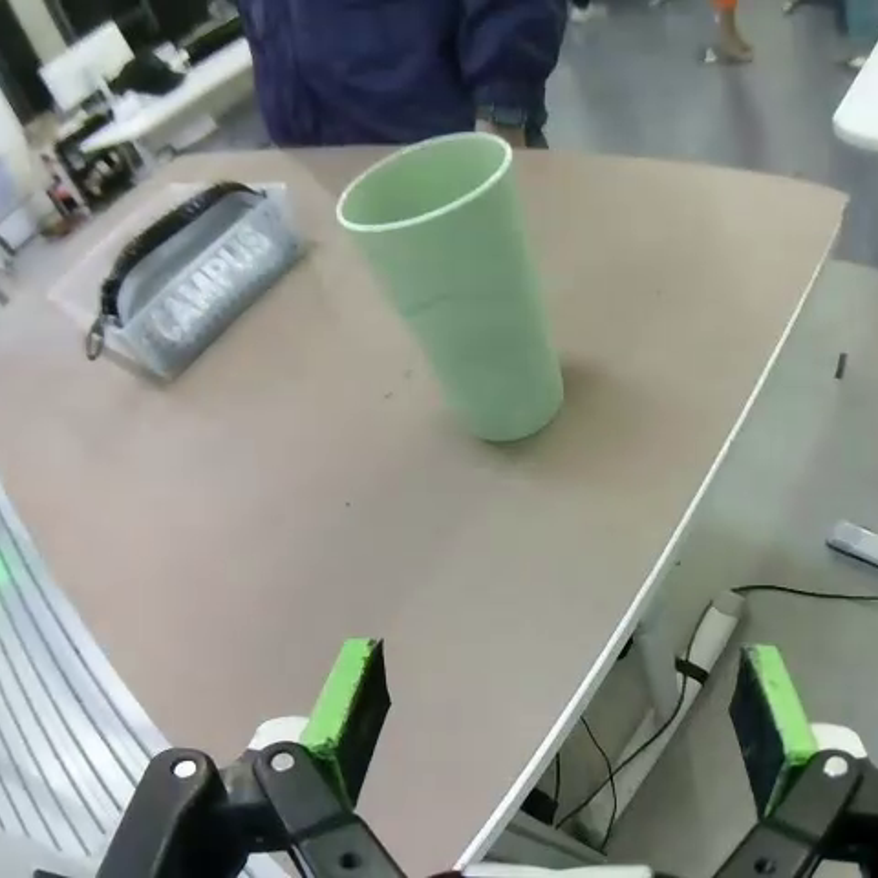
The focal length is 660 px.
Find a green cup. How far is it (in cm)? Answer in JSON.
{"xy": [505, 364], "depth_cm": 33.9}
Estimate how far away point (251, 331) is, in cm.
55.5
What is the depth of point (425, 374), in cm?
45.0
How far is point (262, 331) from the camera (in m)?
0.550
